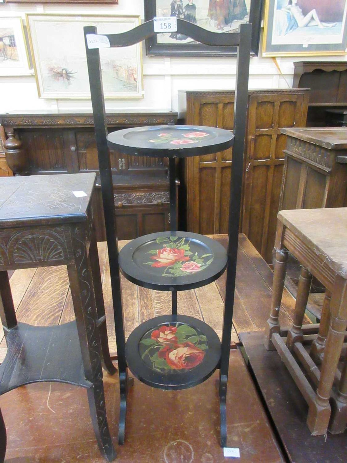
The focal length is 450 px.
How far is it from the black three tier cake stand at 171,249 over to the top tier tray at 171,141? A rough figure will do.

30 centimetres.

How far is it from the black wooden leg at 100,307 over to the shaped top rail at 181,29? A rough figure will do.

72 centimetres.

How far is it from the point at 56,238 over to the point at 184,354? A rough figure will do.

48 centimetres.

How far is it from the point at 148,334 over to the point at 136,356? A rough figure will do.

11 centimetres.

